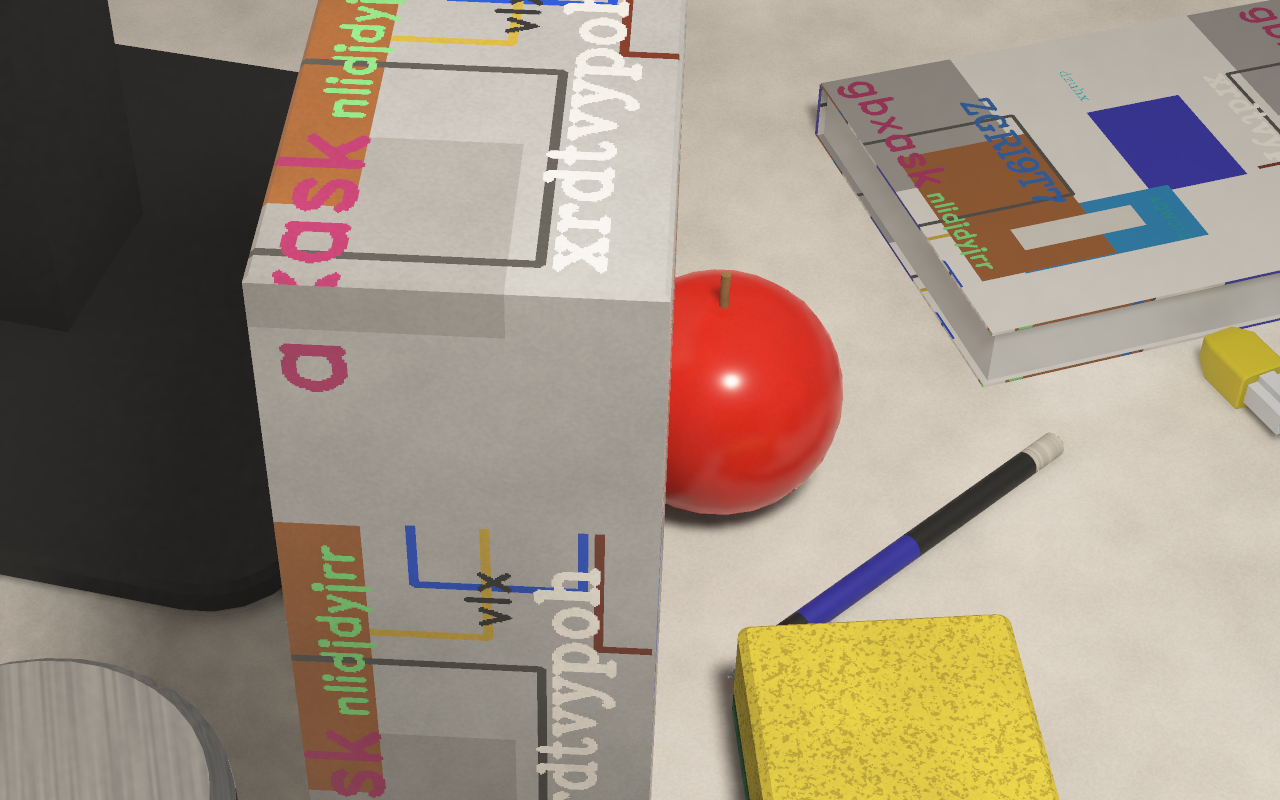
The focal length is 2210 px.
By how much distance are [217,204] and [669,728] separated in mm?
230

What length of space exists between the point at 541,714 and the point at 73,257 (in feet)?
0.963

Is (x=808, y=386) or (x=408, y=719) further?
(x=808, y=386)

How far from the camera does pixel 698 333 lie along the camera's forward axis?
1.808 feet

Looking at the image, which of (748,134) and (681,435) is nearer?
(681,435)

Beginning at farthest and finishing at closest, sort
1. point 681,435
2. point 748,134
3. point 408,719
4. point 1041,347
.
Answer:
point 748,134, point 1041,347, point 681,435, point 408,719

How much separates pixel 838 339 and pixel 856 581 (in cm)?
10.0

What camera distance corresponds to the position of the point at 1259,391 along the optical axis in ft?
2.009

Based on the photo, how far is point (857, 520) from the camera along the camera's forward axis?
1.924 feet

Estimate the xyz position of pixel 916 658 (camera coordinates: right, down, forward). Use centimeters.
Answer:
(6.4, 6.0, 51.4)

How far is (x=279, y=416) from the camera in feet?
1.075

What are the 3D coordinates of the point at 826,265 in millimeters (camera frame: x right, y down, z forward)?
(56, -40, 663)

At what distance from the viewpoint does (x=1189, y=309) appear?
635 mm

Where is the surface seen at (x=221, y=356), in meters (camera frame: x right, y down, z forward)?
(-0.116, -0.012, 0.613)

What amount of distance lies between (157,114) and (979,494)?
0.947 ft

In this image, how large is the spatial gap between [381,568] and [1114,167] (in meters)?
0.380

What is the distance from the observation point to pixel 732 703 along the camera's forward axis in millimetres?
537

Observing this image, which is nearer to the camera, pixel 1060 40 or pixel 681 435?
pixel 681 435

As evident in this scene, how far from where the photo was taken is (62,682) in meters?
0.400

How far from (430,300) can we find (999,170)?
0.384m

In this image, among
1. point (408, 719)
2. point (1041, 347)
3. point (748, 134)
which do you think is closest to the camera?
point (408, 719)

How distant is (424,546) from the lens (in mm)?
346

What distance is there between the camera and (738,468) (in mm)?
552
